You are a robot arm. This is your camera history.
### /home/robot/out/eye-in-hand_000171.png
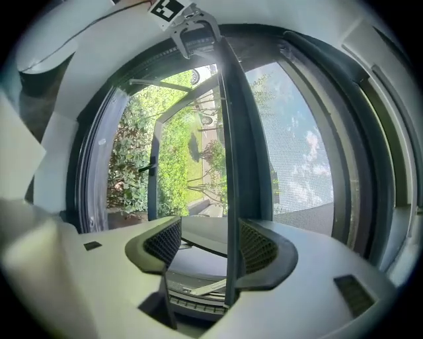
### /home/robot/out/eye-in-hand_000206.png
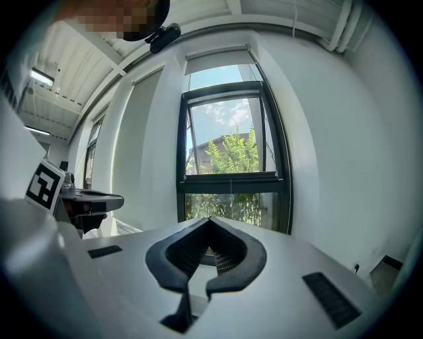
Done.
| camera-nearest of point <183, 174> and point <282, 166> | point <282, 166> |
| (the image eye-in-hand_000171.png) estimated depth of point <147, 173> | 622 mm |
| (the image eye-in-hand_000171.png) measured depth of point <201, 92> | 386 mm |
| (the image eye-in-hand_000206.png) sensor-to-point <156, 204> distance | 485 mm |
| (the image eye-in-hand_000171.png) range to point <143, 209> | 570 mm |
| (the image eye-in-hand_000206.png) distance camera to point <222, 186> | 643 mm |
